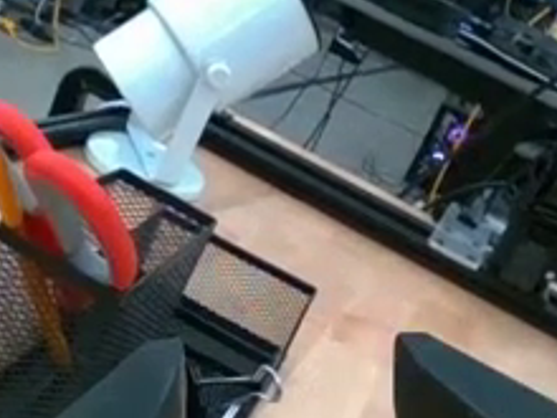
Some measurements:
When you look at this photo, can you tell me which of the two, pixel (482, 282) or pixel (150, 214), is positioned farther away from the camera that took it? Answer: pixel (482, 282)
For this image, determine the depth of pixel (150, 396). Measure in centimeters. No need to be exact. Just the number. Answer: 8
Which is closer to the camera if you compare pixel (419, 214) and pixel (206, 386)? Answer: pixel (206, 386)
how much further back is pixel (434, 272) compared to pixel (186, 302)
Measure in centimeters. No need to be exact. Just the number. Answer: 28
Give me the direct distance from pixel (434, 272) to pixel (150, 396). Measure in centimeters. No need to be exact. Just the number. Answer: 67
